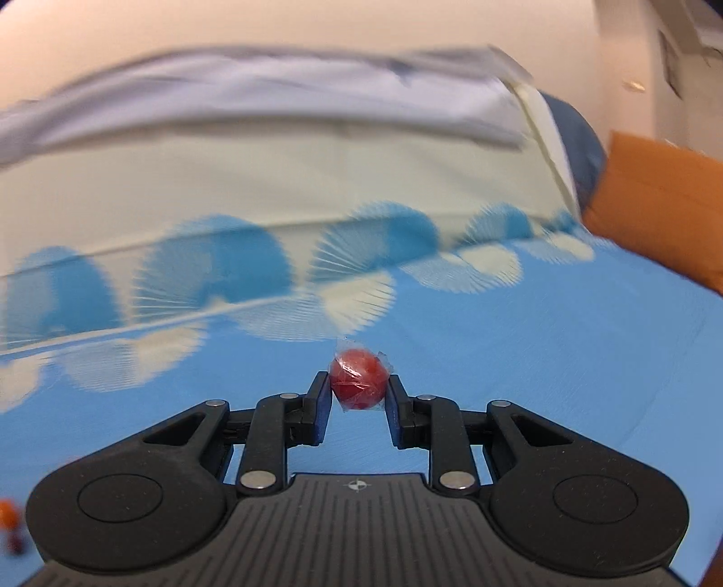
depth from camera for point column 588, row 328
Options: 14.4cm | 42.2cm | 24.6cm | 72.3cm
42.2cm
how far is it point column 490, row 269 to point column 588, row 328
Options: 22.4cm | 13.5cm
22.4cm
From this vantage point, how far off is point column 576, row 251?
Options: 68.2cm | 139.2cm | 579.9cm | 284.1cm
68.2cm
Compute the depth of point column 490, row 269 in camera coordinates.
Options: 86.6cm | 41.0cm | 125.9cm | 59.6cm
59.6cm
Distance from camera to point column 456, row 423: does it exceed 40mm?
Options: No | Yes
Yes
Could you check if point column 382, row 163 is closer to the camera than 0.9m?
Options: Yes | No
Yes
